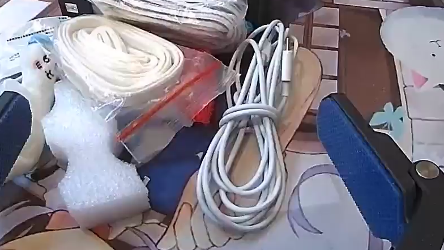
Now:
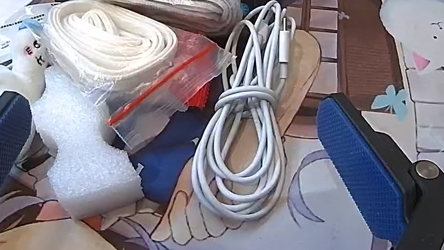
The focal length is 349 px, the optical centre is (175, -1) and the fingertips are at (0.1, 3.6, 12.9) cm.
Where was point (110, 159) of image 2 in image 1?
[118, 171]
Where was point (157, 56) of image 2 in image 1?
[165, 74]
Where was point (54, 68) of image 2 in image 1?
[63, 83]
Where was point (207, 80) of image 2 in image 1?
[212, 97]
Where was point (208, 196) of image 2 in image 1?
[212, 208]
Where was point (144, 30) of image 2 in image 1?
[151, 47]
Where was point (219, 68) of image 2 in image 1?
[224, 85]
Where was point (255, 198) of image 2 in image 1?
[257, 210]
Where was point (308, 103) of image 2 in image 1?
[308, 119]
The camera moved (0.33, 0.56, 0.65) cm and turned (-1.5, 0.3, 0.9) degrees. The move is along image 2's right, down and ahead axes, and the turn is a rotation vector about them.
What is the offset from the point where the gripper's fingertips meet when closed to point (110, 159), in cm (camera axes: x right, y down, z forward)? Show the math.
In image 1: (118, 171)
Lens distortion: too large to triangulate
Depth by eye: about 13.7 cm
Right of the camera: about -2.8 cm
Down from the camera: about 6.8 cm
Offset = (right, down, depth) - fingertips = (-2.8, 6.8, 13.7) - (0.1, 3.6, 12.9) = (-2.9, 3.2, 0.8) cm
If I closed now, would that point be between the fingertips? no
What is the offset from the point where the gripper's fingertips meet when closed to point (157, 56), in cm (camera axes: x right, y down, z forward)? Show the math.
In image 1: (165, 74)
Lens distortion: small
With the camera's turn undone = (165, 74) rotated by (1.5, -0.3, -0.9) degrees = (164, 65)
Shift in y = 65 - 56 = 9 px, too small to triangulate
Depth by eye: about 16.8 cm
Right of the camera = (x - centre x) * depth / focal length = (157 - 175) * 16.8 / 349 = -0.9 cm
Down from the camera = (y - centre y) * depth / focal length = (56 - (-1)) * 16.8 / 349 = 2.7 cm
Offset = (right, down, depth) - fingertips = (-0.9, 2.7, 16.8) - (0.1, 3.6, 12.9) = (-1.0, -0.9, 3.9) cm
If I closed now, would that point be between the fingertips? no
